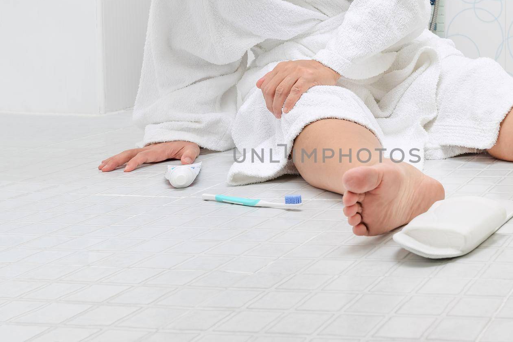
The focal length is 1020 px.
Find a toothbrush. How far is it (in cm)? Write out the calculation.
Location: (256, 203)
Edges: (203, 198), (302, 203)
Size in pixels = sqrt((302 - 203)^2 + (203 - 198)^2) = 99 px
Physical size ≈ 18.2 cm
Distance = focal length * physical size / size in pixels = 1020 * 18.2 / 99 = 187.5 cm
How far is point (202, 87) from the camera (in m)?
2.43
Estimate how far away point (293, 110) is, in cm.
203.4
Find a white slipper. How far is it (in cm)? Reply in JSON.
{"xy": [454, 226], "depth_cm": 155.5}
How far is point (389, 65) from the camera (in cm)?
231.7
